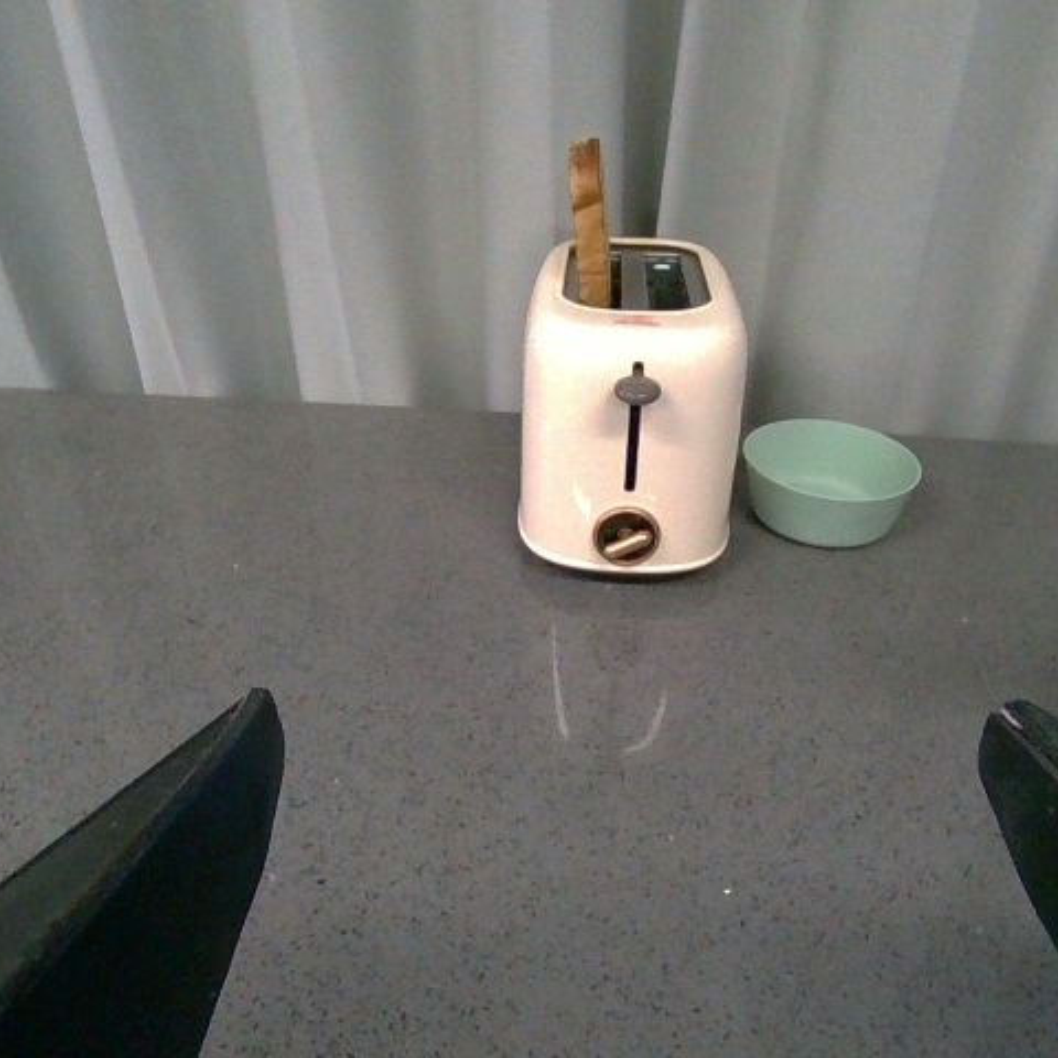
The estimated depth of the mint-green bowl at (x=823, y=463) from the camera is 66.7 cm.
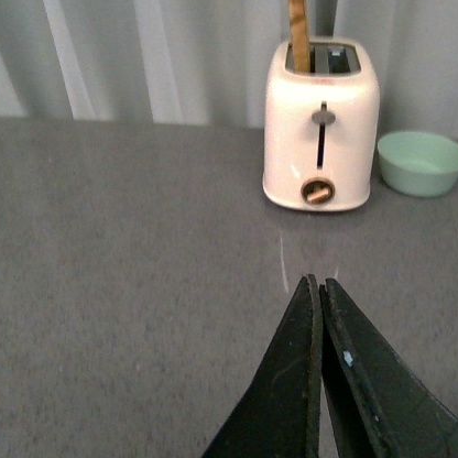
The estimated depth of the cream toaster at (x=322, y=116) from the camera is 44.5 cm.
